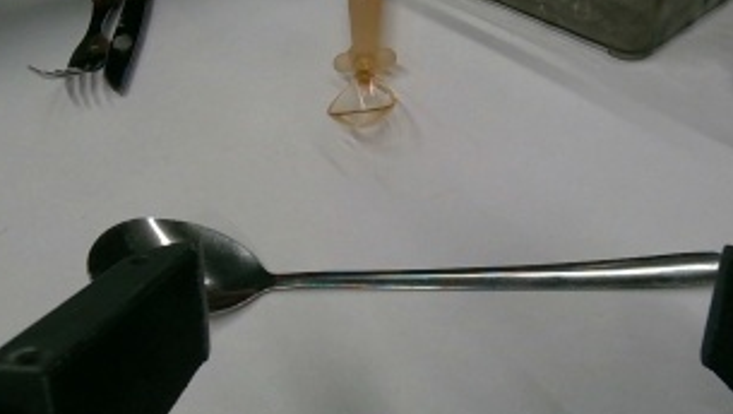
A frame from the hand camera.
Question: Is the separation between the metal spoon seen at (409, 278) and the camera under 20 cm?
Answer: Yes.

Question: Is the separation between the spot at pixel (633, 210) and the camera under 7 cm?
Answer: No.

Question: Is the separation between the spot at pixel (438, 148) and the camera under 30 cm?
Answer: Yes.

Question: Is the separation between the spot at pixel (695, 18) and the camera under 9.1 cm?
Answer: No.

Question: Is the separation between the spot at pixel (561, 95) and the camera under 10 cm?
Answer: No.

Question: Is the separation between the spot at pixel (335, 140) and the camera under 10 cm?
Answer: No.

